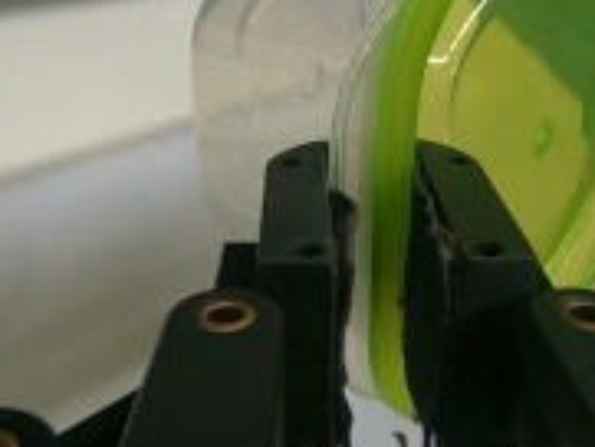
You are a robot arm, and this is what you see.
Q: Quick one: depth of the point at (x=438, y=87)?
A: The point at (x=438, y=87) sits about 15.5 cm away.
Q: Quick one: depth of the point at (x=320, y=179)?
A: The point at (x=320, y=179) sits about 10.3 cm away.
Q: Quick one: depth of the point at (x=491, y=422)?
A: The point at (x=491, y=422) sits about 8.4 cm away.
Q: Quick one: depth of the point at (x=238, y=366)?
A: The point at (x=238, y=366) sits about 6.6 cm away.
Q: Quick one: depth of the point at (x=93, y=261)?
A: The point at (x=93, y=261) sits about 27.4 cm away.
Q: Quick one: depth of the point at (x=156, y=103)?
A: The point at (x=156, y=103) sits about 31.5 cm away.
